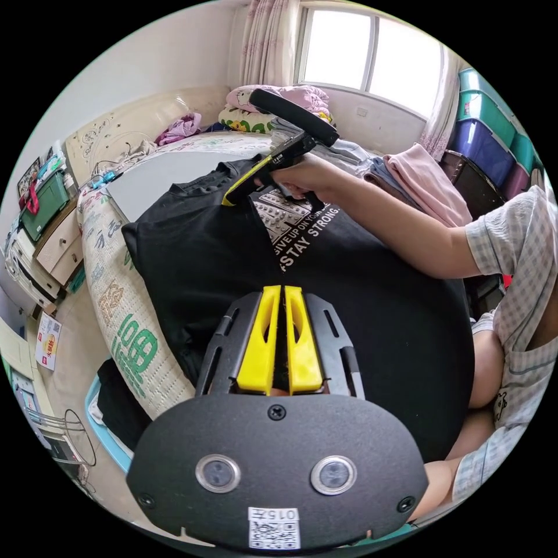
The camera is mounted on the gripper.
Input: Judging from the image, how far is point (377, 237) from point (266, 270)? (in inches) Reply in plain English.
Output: Roughly 6.8in in a straight line.
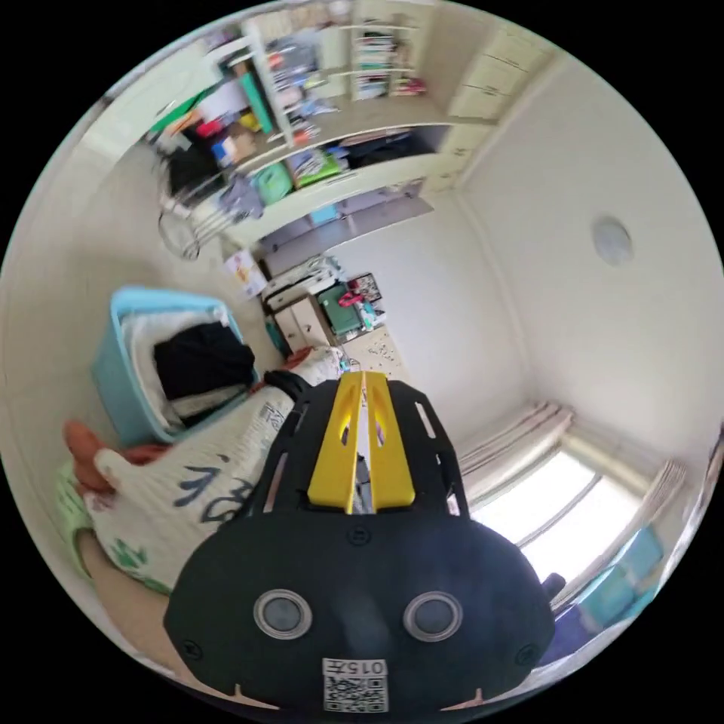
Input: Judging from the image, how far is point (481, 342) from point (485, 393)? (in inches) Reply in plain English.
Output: Roughly 28.7in in a straight line.
